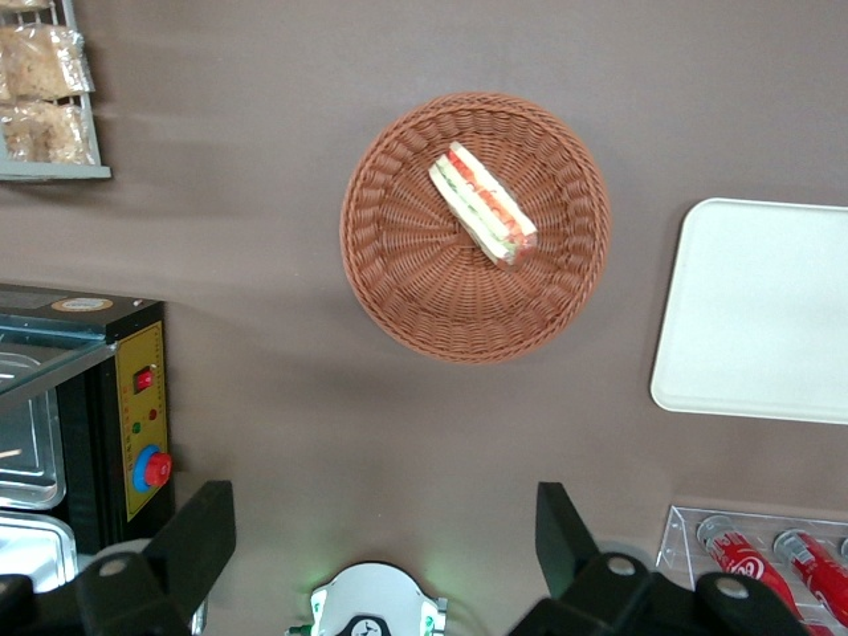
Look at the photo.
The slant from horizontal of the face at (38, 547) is 2 deg.
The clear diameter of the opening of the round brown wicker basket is 277 mm.
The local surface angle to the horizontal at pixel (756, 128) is 0 deg.
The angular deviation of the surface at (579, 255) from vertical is 33 deg.
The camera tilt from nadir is 15 deg.
